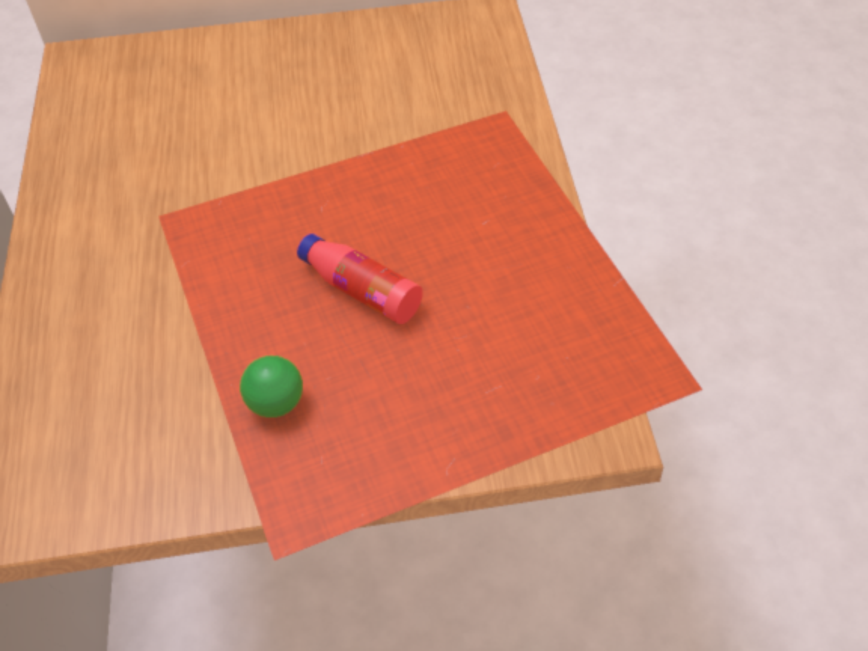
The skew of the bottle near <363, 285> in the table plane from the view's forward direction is 49 degrees.
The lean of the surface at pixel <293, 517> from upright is 90 degrees.
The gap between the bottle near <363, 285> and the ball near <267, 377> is 10.2 centimeters.
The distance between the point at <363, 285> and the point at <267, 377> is 14.4 centimeters.
